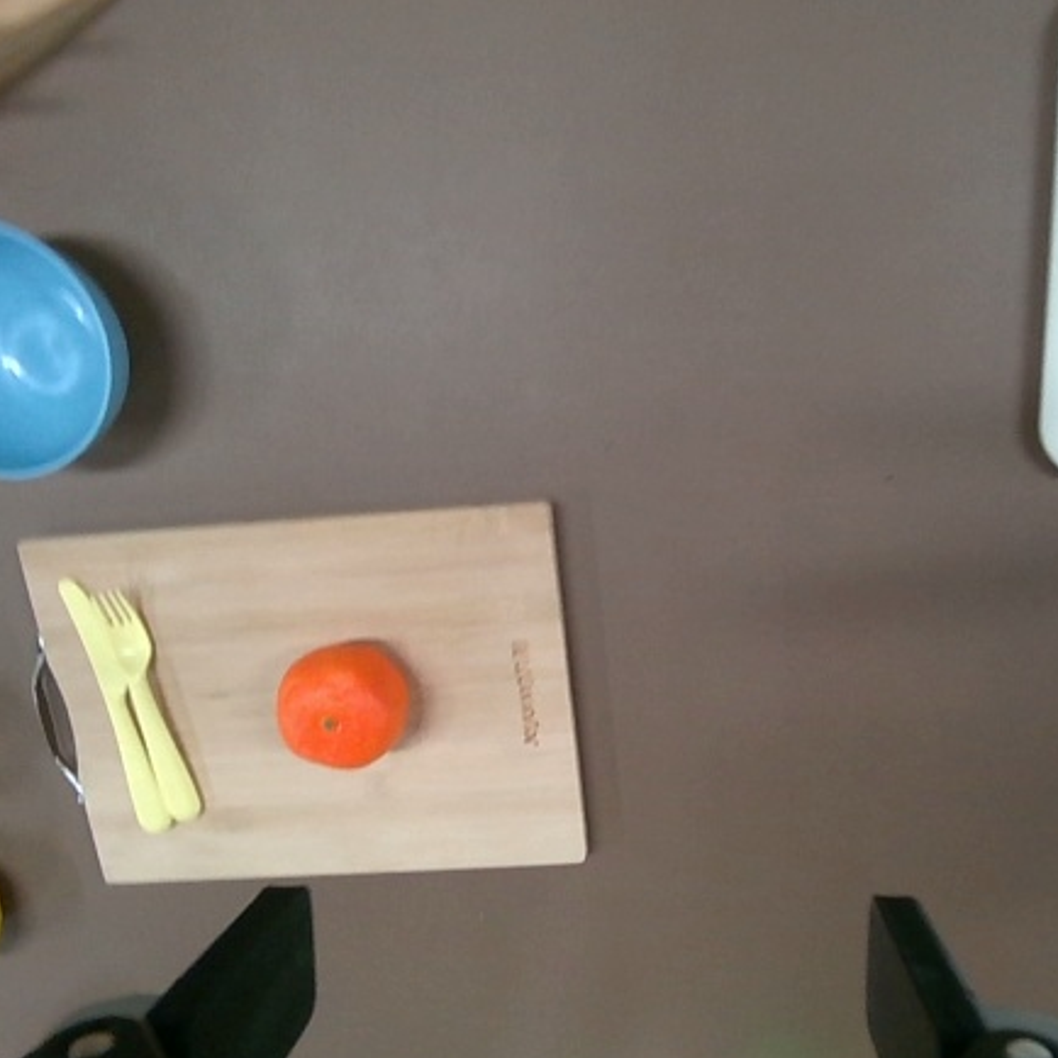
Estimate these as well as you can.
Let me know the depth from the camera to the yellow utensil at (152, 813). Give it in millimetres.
The camera is 610 mm from the yellow utensil at (152, 813).

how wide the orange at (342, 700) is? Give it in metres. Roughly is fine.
Around 0.07 m across.

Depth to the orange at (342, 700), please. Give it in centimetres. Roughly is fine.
It's 53 cm away.

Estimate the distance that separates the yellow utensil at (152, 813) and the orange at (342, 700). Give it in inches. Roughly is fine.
Close to 7 in.

